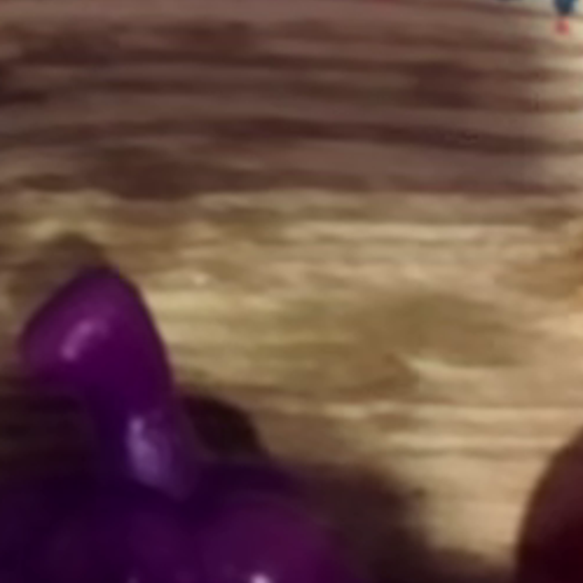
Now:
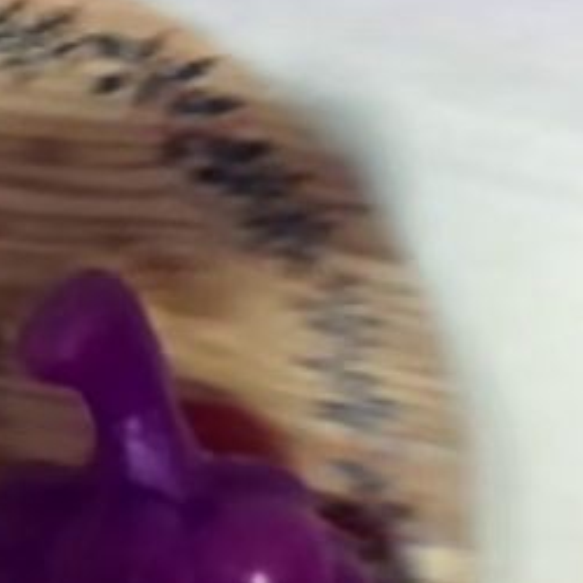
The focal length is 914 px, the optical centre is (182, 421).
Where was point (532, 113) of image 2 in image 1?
out of view
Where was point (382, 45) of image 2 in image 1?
out of view
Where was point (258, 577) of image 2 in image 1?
moved
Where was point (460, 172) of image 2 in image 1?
out of view
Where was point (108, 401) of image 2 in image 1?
on the gripper
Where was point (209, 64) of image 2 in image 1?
out of view
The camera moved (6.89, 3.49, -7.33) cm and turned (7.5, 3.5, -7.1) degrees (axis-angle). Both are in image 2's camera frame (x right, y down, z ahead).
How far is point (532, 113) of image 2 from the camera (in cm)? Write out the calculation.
Match in image 1: out of view, so can't triangulate
Estimated depth ≈ 22.1 cm
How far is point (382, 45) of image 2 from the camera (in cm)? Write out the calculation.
Match in image 1: out of view, so can't triangulate
Estimated depth ≈ 21.8 cm
